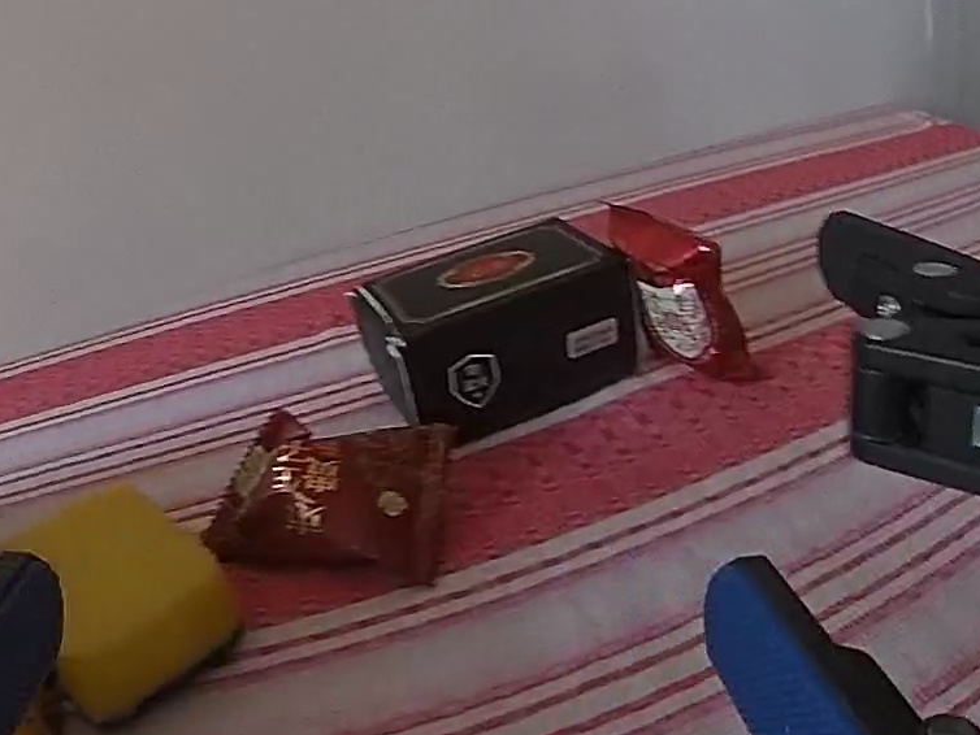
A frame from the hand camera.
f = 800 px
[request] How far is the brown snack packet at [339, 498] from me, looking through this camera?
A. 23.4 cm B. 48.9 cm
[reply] A.
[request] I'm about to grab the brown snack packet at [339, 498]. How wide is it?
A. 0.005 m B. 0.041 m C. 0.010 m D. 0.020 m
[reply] B.
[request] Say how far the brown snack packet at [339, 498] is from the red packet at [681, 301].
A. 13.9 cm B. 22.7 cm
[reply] A.
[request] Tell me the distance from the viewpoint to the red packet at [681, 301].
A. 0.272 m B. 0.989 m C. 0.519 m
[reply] A.
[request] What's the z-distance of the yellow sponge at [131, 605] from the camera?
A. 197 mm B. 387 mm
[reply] A.
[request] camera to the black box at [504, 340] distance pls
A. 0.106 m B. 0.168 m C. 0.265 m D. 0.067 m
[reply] C.
